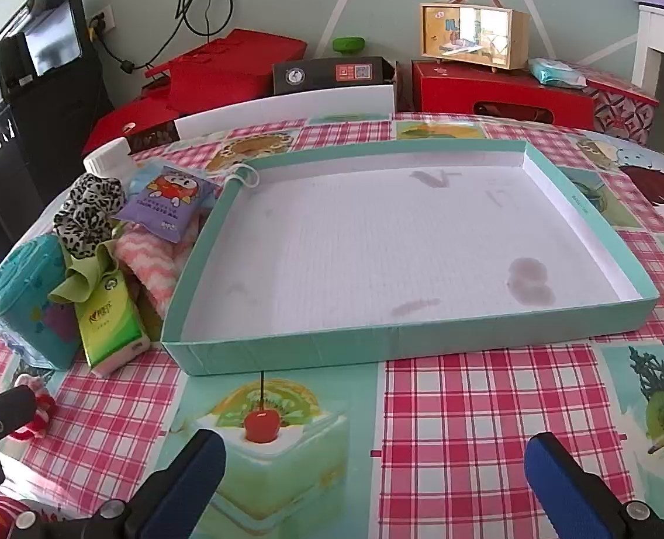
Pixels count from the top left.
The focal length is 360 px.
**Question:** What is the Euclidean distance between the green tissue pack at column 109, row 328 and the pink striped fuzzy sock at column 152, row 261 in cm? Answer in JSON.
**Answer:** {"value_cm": 5.6}

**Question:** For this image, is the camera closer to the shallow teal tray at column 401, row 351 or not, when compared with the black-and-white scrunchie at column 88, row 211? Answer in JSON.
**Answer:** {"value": true}

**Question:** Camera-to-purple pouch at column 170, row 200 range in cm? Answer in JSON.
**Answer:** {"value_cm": 27.9}

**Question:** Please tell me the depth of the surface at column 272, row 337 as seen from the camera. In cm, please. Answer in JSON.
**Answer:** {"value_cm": 17.0}

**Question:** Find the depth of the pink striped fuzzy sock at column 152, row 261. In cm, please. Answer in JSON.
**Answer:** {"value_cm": 23.2}

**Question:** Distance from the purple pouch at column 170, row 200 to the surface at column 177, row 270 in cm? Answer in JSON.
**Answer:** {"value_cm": 7.4}

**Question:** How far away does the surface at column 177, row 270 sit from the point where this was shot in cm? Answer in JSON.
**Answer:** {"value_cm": 24.4}

